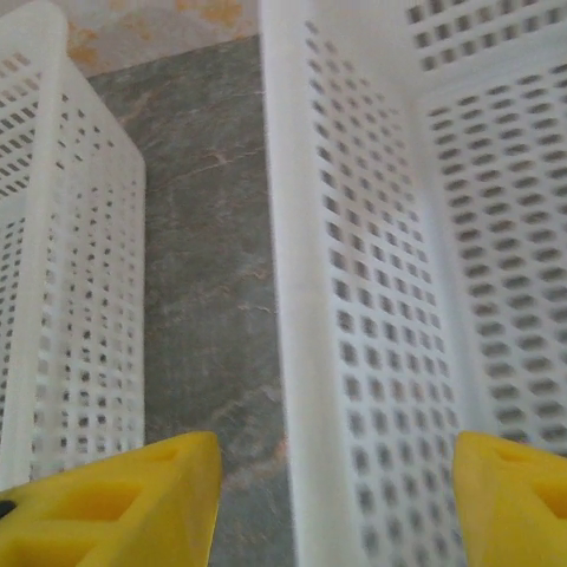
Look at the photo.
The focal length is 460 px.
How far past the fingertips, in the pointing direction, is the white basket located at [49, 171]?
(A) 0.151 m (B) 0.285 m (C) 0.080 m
(A)
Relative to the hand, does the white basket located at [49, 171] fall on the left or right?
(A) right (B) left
(B)
